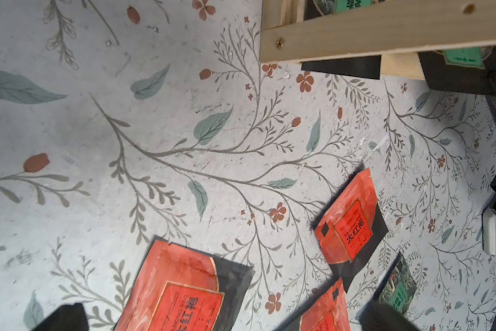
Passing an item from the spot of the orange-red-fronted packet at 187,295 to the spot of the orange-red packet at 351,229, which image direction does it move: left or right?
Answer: Right.
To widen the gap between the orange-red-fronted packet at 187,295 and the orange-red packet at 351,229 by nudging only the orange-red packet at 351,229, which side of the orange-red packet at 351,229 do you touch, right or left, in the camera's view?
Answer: Left.
